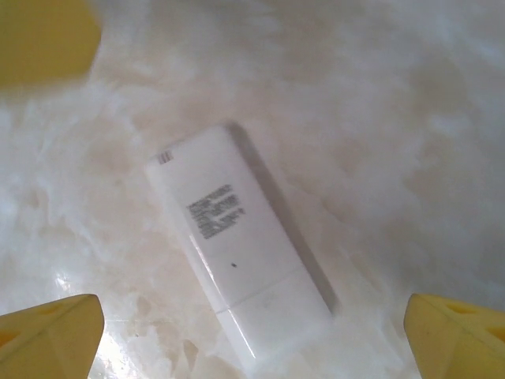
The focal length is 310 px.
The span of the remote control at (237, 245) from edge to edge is 0.052 m.
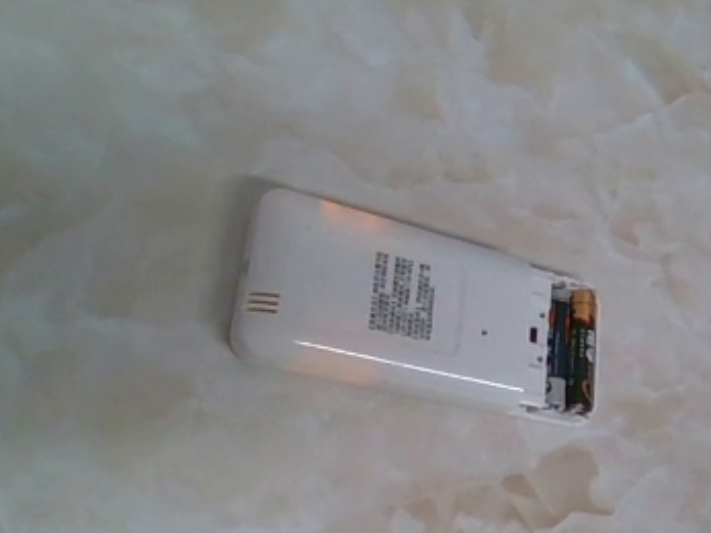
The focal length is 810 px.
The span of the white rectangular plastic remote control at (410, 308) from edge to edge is 0.054 m.
